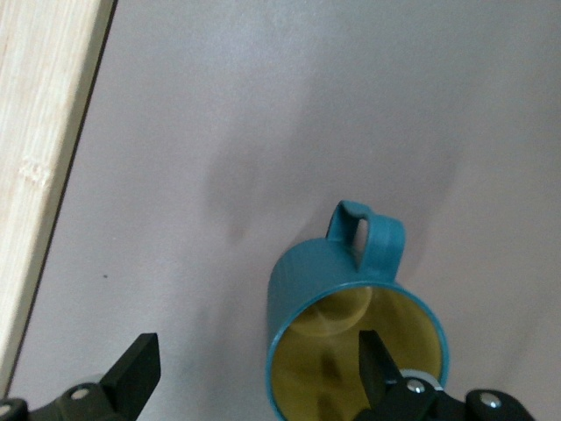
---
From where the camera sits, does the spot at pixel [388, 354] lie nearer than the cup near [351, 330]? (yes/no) yes
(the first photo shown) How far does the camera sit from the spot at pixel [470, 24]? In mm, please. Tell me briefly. Roughly 207 mm from the viewpoint.
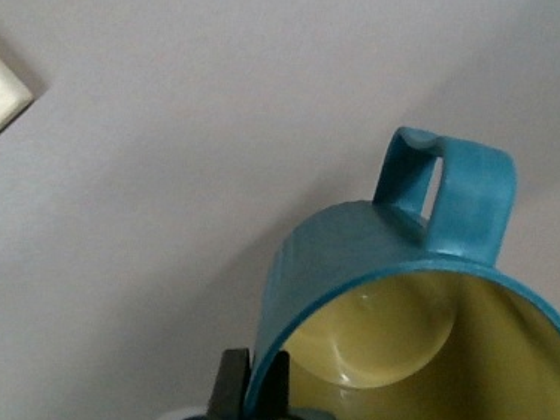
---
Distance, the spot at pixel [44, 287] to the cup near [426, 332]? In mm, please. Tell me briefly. I'd say 214 mm.
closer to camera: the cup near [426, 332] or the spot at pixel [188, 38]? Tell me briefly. Should be the cup near [426, 332].
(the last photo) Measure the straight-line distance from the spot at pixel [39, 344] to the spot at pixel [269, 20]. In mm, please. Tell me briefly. roughly 218 mm
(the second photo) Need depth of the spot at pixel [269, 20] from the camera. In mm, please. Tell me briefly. That's 274 mm.
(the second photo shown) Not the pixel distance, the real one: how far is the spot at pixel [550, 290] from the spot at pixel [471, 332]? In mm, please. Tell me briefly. Estimated: 152 mm.
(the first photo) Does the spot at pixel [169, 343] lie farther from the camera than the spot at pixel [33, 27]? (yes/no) yes
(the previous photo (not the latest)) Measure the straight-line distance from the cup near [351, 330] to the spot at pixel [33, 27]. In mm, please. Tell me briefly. About 254 mm apart.
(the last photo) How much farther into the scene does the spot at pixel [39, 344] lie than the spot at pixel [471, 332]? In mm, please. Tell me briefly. 141 mm farther.
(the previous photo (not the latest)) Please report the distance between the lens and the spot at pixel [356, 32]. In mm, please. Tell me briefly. Looks like 206 mm.
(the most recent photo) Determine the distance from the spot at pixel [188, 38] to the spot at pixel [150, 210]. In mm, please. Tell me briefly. About 91 mm.
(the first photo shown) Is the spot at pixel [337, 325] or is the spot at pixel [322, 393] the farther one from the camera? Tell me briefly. The spot at pixel [337, 325] is further.
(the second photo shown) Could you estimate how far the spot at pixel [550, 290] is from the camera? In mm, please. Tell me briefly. It's 315 mm away.
